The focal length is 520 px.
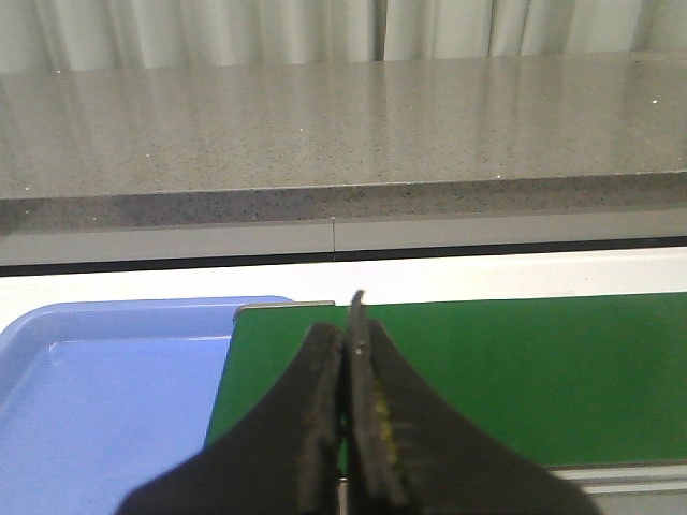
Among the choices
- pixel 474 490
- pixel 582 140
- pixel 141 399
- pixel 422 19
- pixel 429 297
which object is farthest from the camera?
pixel 422 19

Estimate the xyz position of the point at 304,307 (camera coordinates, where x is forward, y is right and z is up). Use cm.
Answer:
(41.7, -3.2, -5.9)

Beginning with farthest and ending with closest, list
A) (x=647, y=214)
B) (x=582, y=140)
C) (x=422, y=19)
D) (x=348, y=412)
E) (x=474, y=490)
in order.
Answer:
(x=422, y=19) → (x=582, y=140) → (x=647, y=214) → (x=348, y=412) → (x=474, y=490)

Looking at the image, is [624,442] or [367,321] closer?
[367,321]

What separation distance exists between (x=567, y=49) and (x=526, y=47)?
8.6 centimetres

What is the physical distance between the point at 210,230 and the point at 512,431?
385 mm

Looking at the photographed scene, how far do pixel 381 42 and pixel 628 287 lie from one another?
0.72 m

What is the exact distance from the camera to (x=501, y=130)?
0.69 metres

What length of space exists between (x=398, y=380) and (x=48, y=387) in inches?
17.78

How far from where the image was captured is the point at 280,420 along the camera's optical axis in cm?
7.6

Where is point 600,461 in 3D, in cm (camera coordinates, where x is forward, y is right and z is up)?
(28.7, 13.8, -12.3)

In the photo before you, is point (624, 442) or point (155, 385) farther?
point (155, 385)

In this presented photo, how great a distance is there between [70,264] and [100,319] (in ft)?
0.49

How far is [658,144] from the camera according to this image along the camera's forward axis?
24.16 inches

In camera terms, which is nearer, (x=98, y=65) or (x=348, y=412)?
(x=348, y=412)

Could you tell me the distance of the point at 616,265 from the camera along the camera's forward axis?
1.859 feet

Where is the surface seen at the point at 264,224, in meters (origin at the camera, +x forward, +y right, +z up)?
(0.577, -0.088, 0.010)

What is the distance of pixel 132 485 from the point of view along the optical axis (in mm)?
367

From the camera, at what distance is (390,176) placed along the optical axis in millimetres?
569

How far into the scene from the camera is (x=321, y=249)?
59.5cm

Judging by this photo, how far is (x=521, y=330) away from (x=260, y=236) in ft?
1.01

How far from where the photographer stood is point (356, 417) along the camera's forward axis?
0.279ft

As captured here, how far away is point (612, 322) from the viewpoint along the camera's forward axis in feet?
1.27
